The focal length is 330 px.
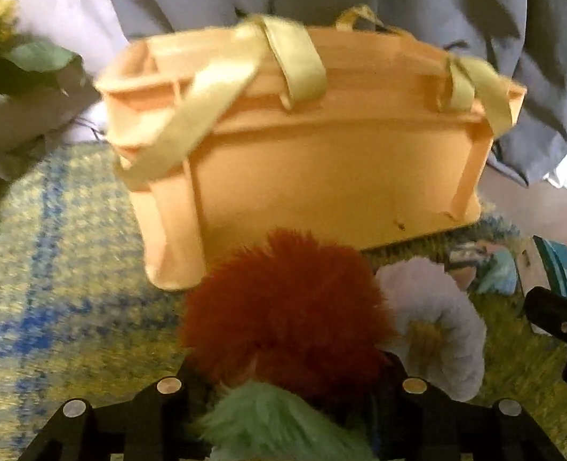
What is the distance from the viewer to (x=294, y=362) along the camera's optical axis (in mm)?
73

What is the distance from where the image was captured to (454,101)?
0.164m

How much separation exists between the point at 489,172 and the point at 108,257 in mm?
456

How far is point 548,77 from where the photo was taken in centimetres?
28.6

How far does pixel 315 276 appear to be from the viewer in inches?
3.45

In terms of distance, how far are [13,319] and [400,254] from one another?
0.997 ft

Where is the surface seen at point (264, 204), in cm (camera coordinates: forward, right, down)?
(19.8, -1.2, -1.6)

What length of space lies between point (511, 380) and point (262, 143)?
21.2 cm

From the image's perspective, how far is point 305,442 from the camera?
6.5 cm

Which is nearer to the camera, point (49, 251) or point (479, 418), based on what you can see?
point (479, 418)

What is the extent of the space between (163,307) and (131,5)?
35.9 cm

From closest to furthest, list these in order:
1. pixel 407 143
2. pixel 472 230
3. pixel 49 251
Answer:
pixel 407 143 < pixel 49 251 < pixel 472 230

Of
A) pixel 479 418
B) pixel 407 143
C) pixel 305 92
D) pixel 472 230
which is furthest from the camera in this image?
pixel 472 230

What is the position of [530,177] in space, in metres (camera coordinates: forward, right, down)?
(0.353, 0.337, -0.076)

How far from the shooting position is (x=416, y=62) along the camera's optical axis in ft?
0.942

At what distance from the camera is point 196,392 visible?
75 mm

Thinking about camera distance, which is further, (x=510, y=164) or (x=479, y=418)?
(x=510, y=164)

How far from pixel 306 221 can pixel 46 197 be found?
26.4 centimetres

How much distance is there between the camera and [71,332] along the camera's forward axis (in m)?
0.178

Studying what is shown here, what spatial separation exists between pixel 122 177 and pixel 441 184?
0.226 meters

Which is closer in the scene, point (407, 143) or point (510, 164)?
point (407, 143)

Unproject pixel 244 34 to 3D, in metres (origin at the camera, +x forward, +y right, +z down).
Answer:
(0.126, -0.018, -0.087)

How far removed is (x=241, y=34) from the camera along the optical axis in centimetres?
12.6
